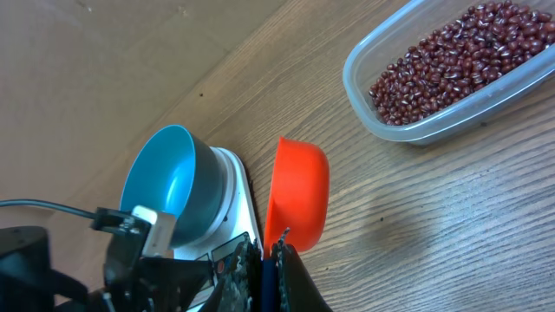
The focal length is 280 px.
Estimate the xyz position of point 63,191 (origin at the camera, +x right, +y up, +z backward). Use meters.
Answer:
(-0.618, -0.107, -0.817)

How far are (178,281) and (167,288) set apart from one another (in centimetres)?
2.5

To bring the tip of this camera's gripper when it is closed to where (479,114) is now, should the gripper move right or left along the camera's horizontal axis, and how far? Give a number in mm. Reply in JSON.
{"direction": "right", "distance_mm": 153}

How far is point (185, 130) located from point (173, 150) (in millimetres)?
81

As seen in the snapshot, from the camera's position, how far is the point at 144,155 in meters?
0.411

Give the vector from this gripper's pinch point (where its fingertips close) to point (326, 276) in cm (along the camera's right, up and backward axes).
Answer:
(5.3, -9.0, -19.4)

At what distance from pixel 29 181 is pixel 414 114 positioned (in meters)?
0.940

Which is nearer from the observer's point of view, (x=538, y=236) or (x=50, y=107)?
(x=538, y=236)

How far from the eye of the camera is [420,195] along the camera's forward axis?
0.854 feet

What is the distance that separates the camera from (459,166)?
9.78 inches

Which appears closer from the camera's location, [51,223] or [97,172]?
[97,172]

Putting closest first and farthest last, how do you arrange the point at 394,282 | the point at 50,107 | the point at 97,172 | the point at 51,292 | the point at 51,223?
the point at 51,292 → the point at 394,282 → the point at 50,107 → the point at 97,172 → the point at 51,223

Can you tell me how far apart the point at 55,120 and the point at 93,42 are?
0.763 feet

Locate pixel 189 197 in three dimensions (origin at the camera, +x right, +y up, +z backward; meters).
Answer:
(-0.093, -0.046, -0.306)

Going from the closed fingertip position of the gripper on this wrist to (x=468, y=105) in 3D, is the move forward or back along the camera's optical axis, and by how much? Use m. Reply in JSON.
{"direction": "forward", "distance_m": 0.100}

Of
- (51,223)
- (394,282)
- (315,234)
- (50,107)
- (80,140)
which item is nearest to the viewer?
(315,234)

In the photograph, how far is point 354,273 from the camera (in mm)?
273

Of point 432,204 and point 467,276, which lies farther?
point 432,204

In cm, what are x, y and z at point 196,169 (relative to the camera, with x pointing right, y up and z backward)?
(-8.8, -1.7, -31.6)

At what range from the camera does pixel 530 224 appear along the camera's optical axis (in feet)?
0.680

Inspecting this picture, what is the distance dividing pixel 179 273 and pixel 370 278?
191 mm

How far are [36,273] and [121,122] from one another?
0.528m

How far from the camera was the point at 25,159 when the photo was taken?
68.4 centimetres

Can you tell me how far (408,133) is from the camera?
21.5cm

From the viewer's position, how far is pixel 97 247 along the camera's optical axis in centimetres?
63.5

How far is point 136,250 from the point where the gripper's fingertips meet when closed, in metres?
0.201

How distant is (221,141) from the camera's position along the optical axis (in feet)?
1.564
